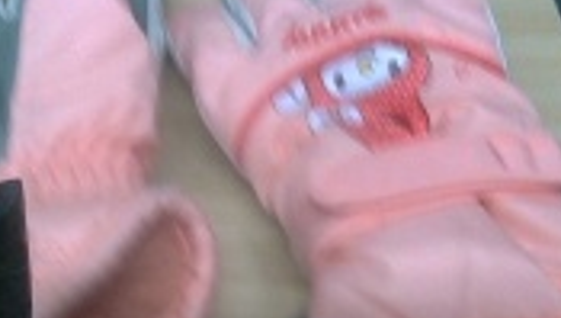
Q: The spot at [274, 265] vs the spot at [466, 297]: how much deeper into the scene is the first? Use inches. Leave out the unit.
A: 2.5
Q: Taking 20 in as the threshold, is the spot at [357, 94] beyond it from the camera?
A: No
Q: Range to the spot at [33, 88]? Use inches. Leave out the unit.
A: 7.7
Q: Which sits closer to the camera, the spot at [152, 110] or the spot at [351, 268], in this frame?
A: spot at [351, 268]
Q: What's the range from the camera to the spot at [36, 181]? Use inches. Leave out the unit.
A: 7.0
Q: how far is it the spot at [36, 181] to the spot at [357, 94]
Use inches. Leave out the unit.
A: 3.8
